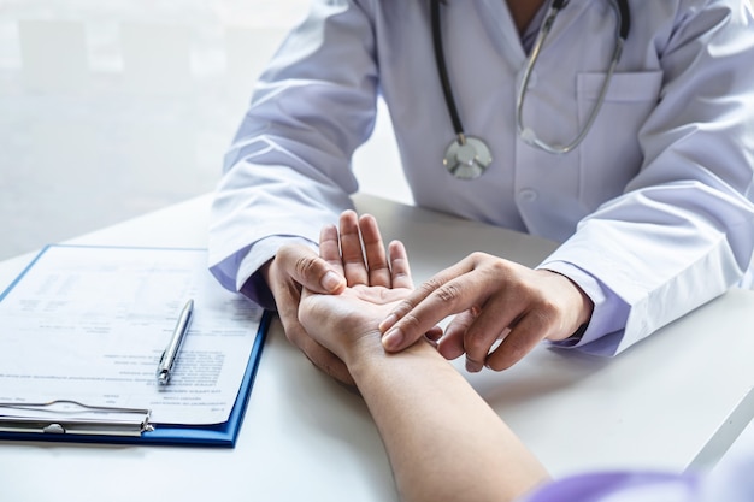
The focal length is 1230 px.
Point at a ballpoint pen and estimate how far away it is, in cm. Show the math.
Location: (175, 344)
Edge pixels: (159, 384), (192, 300)
Apparent size = sqrt((192 - 159)^2 + (384 - 300)^2) = 90 px
Physical size ≈ 10.5 cm
Distance = focal length * physical size / apparent size = 1230 * 10.5 / 90 = 143.5 cm
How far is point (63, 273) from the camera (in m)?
1.649
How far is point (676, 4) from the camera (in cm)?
172.9
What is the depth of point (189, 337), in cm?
149.4
